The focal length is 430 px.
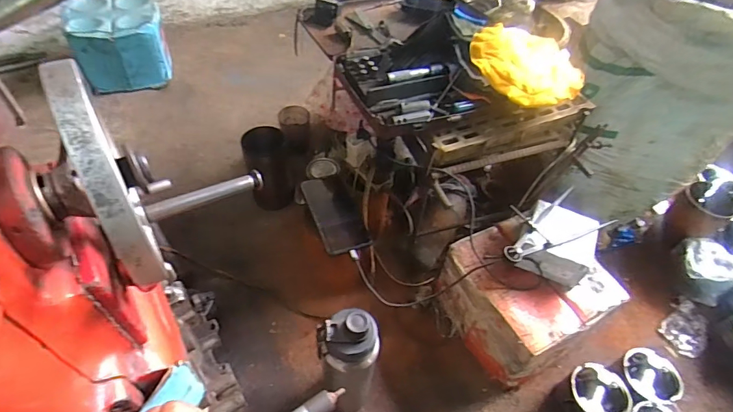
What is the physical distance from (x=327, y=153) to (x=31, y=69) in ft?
3.049

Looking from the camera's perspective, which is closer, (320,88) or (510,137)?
(510,137)

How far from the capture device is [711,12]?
0.695 metres

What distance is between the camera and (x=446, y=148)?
63.5 cm

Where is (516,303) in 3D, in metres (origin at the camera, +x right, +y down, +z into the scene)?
(0.237, 0.153, 0.671)

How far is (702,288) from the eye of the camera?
0.854 meters

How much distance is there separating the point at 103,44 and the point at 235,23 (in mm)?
513

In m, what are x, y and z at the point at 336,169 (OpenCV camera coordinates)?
(-0.060, -0.074, 0.863)

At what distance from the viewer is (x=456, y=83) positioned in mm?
681

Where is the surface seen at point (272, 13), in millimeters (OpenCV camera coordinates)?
(-338, -691, 1534)

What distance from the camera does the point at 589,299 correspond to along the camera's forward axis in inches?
27.26

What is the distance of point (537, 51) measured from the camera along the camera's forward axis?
68.3 centimetres

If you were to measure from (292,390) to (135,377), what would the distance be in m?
0.408

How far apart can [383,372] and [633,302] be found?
21.33 inches

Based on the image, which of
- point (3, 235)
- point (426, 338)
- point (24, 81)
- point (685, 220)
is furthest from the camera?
point (24, 81)

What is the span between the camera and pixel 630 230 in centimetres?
98.7

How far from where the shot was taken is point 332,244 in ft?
2.245

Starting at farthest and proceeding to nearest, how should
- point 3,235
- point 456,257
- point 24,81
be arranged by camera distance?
1. point 24,81
2. point 456,257
3. point 3,235

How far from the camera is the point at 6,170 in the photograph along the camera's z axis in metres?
0.248

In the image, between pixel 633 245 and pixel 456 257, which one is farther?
pixel 633 245

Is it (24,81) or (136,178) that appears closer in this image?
(136,178)

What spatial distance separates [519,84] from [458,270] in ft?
1.019

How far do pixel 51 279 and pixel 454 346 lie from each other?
2.186 feet
